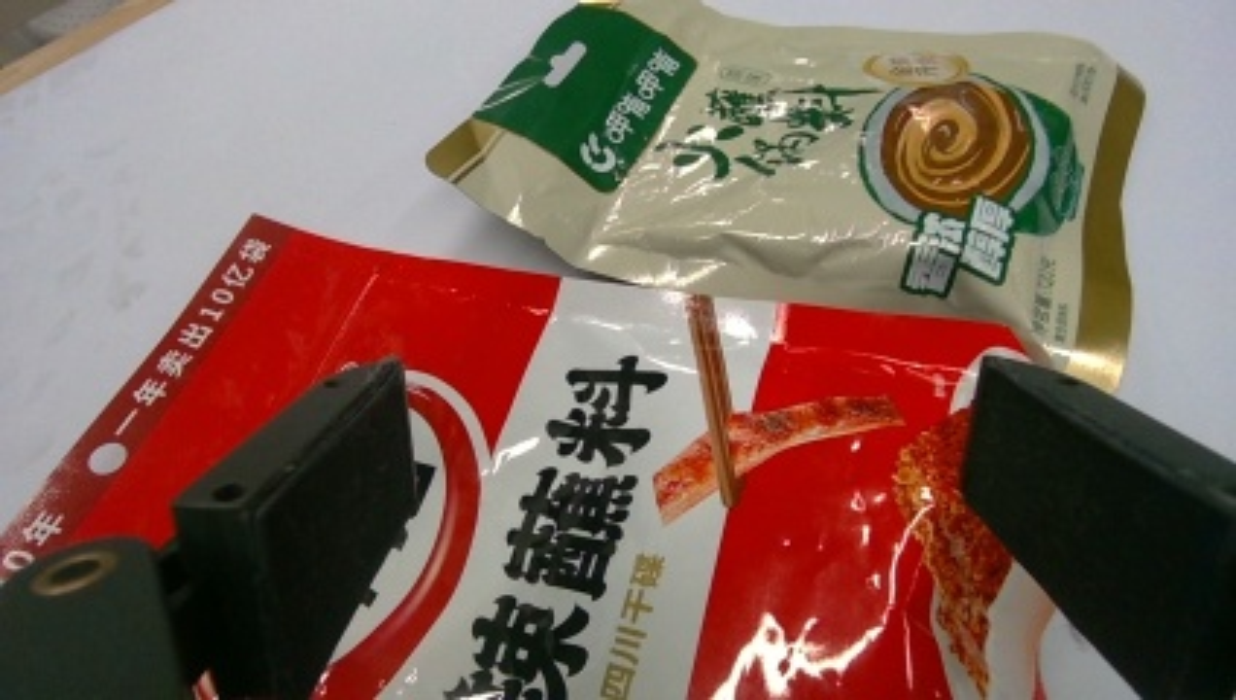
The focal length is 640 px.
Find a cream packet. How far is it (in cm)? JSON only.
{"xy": [814, 176], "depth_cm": 16.6}
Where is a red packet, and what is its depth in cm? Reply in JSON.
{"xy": [613, 538], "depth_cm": 12.9}
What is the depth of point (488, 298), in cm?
17.3
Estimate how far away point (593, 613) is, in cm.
12.2
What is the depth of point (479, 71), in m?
0.242
